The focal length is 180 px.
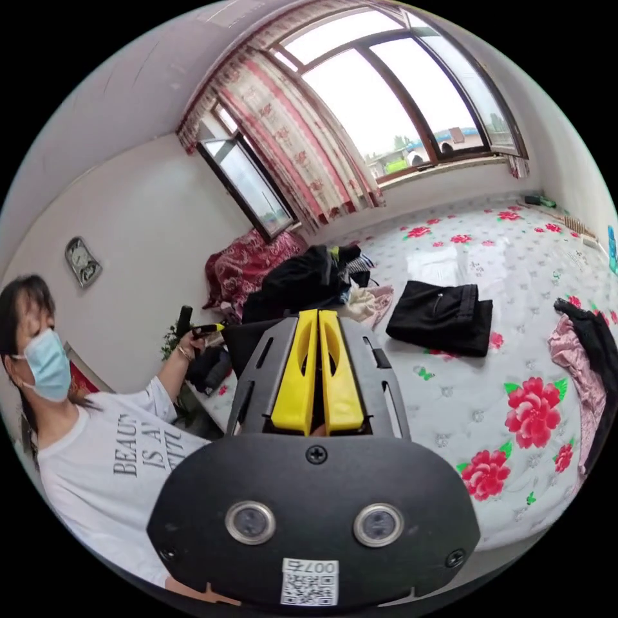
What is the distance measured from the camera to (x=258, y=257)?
2.09 meters

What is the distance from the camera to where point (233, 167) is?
1891 millimetres

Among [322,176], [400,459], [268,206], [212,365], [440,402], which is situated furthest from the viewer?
[268,206]

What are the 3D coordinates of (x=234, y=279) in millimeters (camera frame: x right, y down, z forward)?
(-847, -411, 1895)

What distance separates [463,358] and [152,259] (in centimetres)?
276.0

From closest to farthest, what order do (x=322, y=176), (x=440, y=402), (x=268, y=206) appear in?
(x=440, y=402) → (x=322, y=176) → (x=268, y=206)

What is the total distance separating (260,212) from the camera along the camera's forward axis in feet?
7.14

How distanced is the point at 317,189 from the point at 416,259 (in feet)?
4.78

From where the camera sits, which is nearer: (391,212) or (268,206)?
(391,212)

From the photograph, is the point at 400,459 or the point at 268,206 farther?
the point at 268,206

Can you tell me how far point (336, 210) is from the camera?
1.93m

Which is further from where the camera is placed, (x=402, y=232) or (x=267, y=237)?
(x=267, y=237)

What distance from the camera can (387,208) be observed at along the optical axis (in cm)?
168.3

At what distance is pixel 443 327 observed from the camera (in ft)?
1.88

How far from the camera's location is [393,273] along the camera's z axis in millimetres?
1127

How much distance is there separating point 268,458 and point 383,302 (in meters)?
0.99

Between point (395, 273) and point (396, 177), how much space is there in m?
1.35

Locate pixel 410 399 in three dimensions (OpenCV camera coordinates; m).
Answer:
(0.352, 0.293, 0.534)

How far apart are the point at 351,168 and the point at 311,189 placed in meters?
0.54

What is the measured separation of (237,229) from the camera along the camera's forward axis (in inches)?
94.92

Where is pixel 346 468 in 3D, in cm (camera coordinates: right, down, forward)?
(1.1, 4.4, 4.0)

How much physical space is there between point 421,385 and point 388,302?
0.50 m

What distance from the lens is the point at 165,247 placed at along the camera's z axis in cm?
168.2
